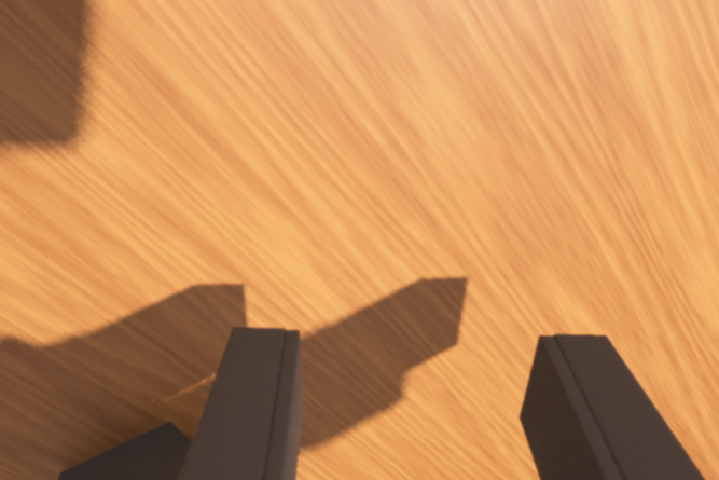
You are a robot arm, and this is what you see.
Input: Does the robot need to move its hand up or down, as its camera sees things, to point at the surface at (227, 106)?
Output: Up
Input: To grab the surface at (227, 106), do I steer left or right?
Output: Left
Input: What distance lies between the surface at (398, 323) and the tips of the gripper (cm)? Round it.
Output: ~3 centimeters
